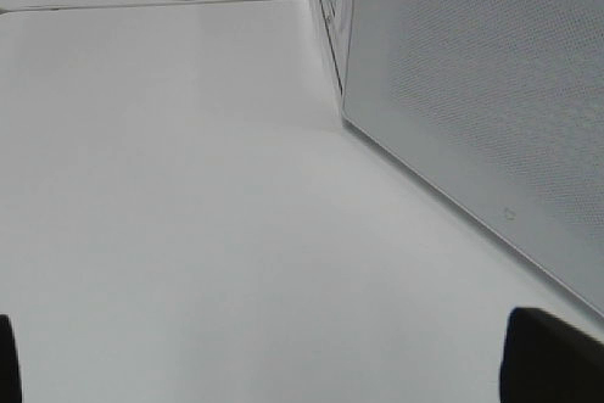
Query: Please give the three-axis offset from the jaws to the microwave at pixel (491, 52).
Result: 143 millimeters to the right, 24 millimeters up and 269 millimeters forward.
